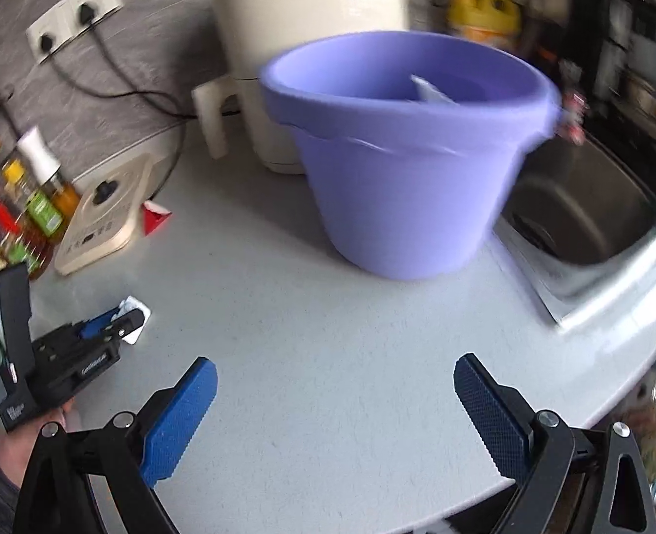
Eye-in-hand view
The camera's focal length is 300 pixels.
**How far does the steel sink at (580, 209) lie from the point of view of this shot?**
17 in.

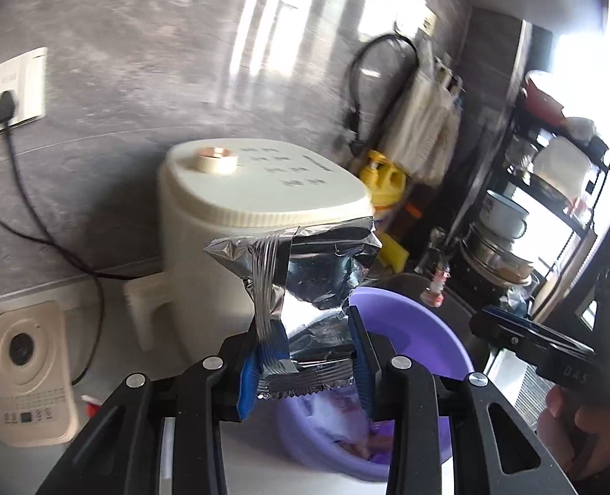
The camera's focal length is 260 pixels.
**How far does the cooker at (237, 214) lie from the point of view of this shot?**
7 in.

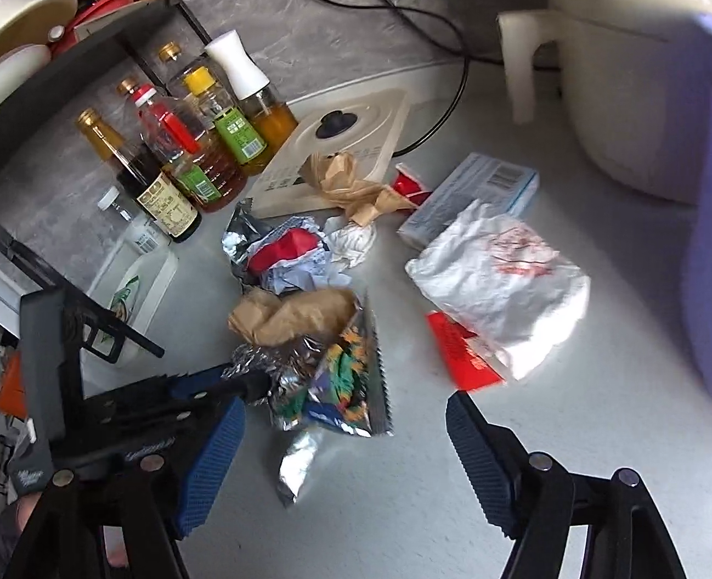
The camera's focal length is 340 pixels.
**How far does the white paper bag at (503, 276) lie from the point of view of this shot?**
7 in.

